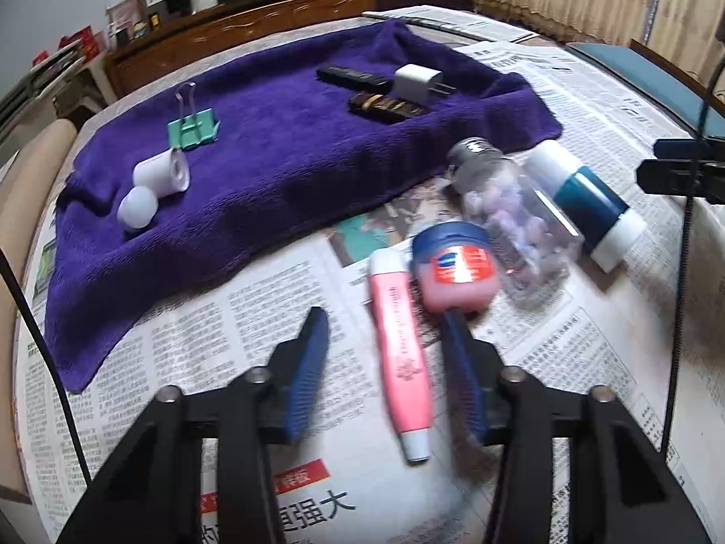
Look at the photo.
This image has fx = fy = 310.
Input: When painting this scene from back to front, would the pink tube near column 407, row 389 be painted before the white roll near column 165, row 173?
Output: no
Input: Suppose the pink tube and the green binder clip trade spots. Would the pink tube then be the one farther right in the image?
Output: no
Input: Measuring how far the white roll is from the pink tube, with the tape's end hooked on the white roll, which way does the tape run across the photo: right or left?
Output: right
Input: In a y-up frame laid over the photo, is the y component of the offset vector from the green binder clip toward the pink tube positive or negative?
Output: negative
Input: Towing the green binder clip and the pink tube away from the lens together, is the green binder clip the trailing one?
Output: no
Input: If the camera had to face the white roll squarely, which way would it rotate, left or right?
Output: left
